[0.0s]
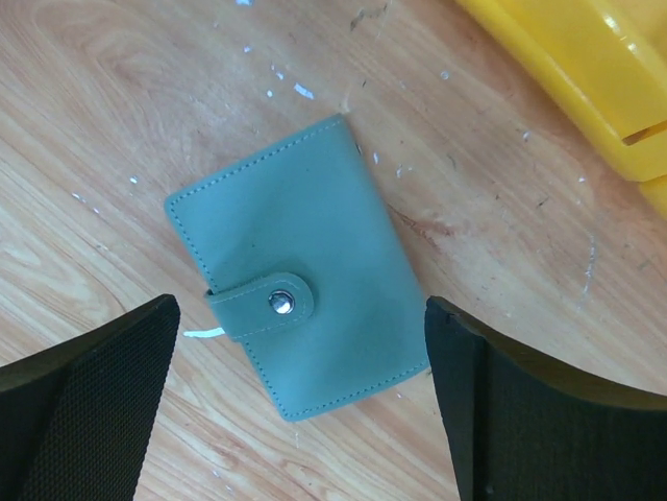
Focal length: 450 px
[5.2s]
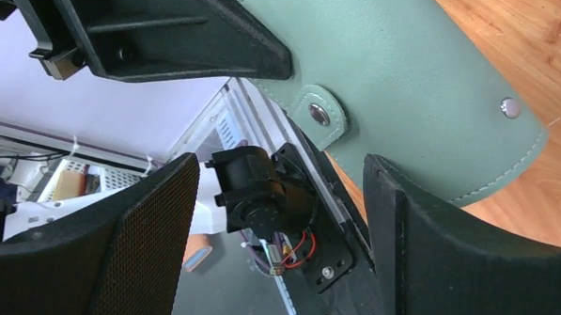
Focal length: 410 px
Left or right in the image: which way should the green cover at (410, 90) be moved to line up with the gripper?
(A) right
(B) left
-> (B) left
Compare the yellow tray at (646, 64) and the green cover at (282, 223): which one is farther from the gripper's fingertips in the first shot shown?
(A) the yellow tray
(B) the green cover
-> (A) the yellow tray
